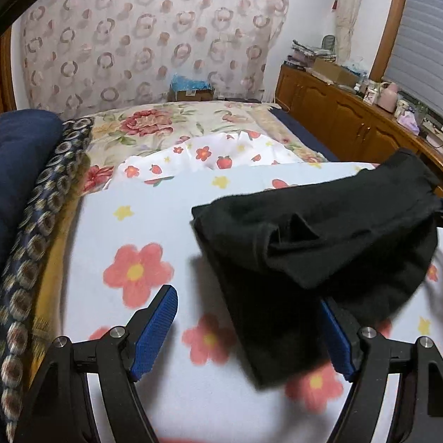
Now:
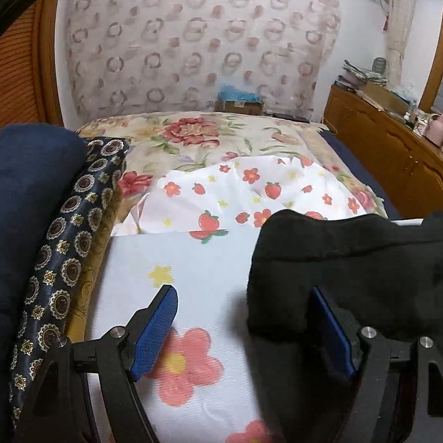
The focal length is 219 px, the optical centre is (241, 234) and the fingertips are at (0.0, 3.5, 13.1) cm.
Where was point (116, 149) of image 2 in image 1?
[85, 124]
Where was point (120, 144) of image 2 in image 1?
[87, 120]
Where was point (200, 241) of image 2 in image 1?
[150, 186]
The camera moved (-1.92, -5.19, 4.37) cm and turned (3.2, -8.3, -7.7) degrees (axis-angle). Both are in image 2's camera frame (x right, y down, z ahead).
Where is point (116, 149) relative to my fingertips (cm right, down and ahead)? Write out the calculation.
Same point in image 1: (85, 124)
Lens distortion: too large to triangulate
Estimated depth ≈ 13.9 cm
Right of the camera ≈ -9.6 cm
Down from the camera ≈ -6.6 cm
From the fingertips = (right, down, depth) − fingertips = (-9.6, -6.6, 13.9) − (0.0, 3.5, 13.1) = (-9.6, -10.1, 0.8) cm
Between the fingers? no
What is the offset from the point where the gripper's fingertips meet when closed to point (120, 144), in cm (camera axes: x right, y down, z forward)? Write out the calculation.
Same point in image 1: (87, 120)
Lens distortion: too large to triangulate
Estimated depth ≈ 14.3 cm
Right of the camera ≈ -9.6 cm
Down from the camera ≈ -7.2 cm
From the fingertips = (right, down, depth) − fingertips = (-9.6, -7.2, 14.3) − (0.0, 3.5, 13.1) = (-9.6, -10.7, 1.2) cm
Between the fingers? no
